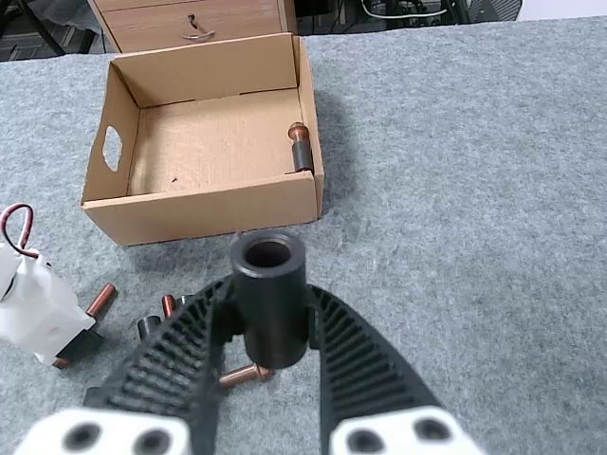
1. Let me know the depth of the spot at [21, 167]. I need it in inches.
18 inches
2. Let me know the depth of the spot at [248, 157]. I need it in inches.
17 inches
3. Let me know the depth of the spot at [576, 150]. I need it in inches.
16 inches
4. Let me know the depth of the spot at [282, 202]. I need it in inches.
14 inches
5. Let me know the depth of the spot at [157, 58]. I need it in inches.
17 inches
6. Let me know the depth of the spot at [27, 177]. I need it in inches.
18 inches
